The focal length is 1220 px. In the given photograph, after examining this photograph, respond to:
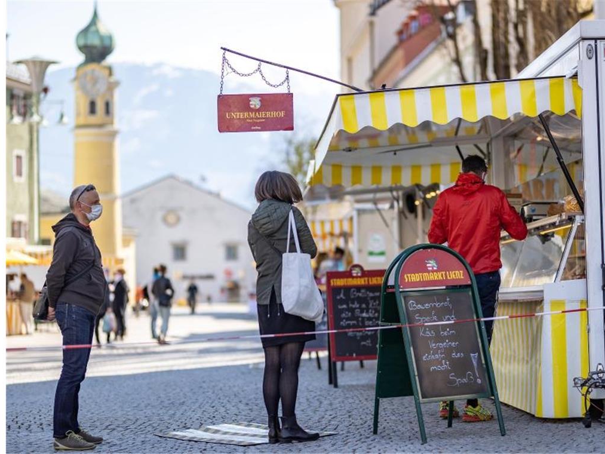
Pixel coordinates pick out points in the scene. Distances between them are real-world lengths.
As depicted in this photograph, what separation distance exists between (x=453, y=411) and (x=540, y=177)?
3293 millimetres

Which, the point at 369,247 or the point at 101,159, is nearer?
the point at 369,247

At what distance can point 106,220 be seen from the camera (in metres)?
77.7

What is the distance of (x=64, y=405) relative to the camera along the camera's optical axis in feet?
27.4

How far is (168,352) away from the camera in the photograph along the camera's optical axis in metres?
24.0

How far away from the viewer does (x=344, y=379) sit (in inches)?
557

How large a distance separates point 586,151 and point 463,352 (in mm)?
1684

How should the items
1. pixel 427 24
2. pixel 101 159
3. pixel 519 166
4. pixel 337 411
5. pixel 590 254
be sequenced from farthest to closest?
pixel 101 159, pixel 427 24, pixel 519 166, pixel 337 411, pixel 590 254

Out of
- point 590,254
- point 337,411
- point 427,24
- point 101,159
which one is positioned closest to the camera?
point 590,254

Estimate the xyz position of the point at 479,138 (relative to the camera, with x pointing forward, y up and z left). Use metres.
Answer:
(12.74, 0.92, -1.84)

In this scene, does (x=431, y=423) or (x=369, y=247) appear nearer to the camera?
(x=431, y=423)

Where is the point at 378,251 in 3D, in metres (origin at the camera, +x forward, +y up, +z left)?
(26.93, -0.55, -1.68)

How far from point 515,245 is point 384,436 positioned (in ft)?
11.1

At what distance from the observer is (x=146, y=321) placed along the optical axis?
57.0 m

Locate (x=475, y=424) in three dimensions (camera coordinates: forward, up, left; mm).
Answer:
(8892, -1435, -1259)

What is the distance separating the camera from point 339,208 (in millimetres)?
40744

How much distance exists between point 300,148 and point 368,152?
44.6 meters

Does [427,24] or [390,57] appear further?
[390,57]

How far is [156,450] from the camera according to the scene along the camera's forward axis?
8.13 meters

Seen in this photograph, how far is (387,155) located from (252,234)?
242 inches

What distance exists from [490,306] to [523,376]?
82 centimetres

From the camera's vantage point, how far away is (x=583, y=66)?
8645 mm

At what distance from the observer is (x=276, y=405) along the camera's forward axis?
8.32m
